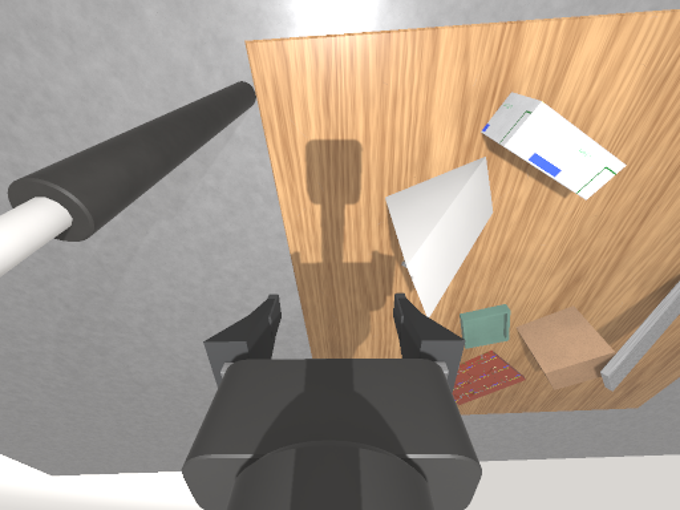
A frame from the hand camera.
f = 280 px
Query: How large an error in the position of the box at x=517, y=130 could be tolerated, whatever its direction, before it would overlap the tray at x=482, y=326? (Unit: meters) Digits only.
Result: 0.228
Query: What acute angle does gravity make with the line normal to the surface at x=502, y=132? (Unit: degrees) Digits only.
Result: 90
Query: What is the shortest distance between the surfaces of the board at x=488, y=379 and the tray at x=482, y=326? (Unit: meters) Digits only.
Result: 0.049
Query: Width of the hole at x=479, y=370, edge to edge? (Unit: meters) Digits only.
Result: 0.054
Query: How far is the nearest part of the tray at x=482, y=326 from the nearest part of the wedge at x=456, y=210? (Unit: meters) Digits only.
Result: 0.193
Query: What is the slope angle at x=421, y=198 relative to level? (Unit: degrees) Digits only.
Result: 90
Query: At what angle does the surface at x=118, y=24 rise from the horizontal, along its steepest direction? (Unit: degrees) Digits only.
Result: 0
